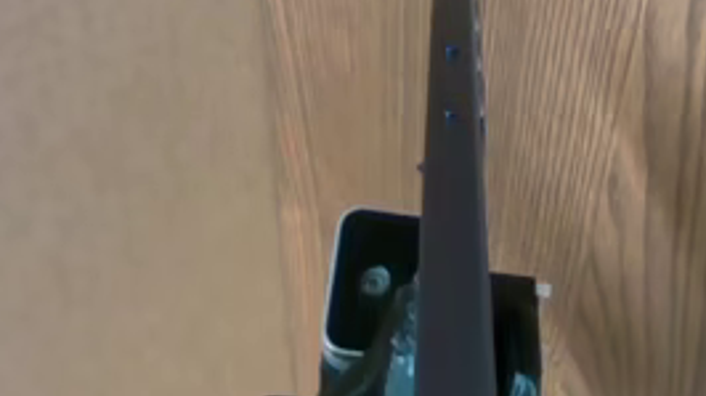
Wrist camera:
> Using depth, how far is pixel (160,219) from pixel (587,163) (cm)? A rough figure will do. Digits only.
30
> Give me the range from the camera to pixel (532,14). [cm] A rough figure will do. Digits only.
38
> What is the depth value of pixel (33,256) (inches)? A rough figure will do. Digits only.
21
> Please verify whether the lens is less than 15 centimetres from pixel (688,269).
no
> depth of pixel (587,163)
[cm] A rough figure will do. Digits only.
39
